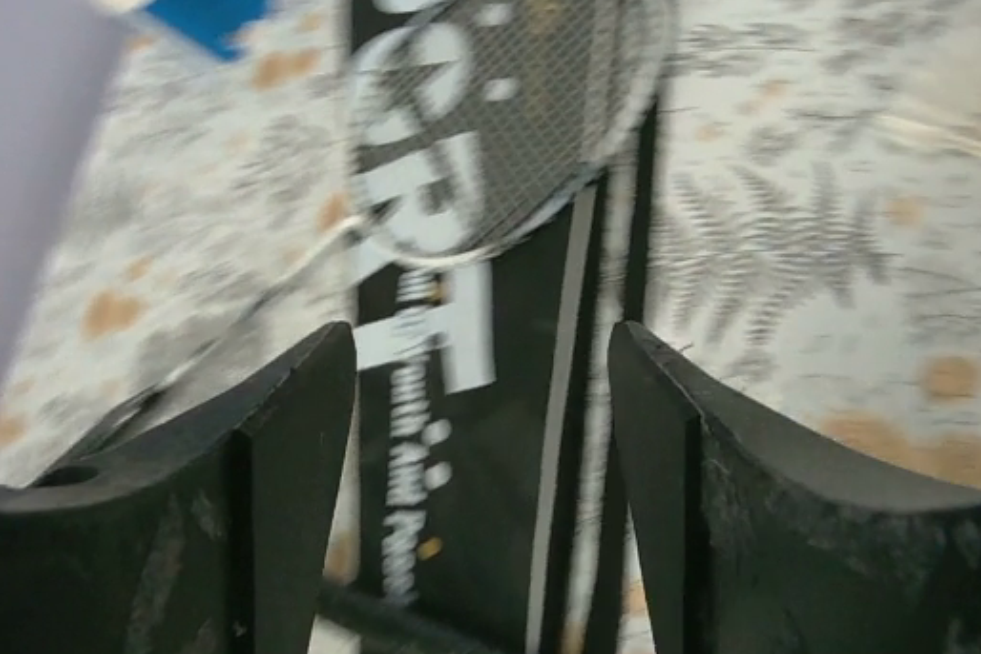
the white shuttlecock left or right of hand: right
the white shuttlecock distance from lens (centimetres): 34
